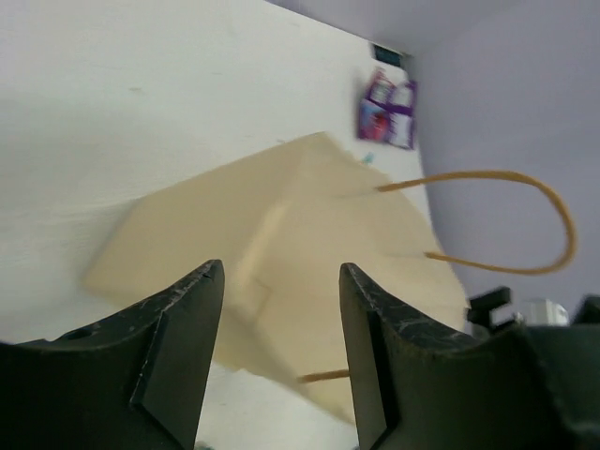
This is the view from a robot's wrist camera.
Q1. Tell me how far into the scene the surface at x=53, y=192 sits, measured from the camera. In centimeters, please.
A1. 34.7

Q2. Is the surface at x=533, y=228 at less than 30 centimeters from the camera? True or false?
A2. false

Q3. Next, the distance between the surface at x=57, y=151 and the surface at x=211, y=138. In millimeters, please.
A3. 173

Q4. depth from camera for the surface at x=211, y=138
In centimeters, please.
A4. 46.6

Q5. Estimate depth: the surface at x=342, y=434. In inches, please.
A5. 21.8

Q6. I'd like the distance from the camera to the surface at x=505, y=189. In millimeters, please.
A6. 734

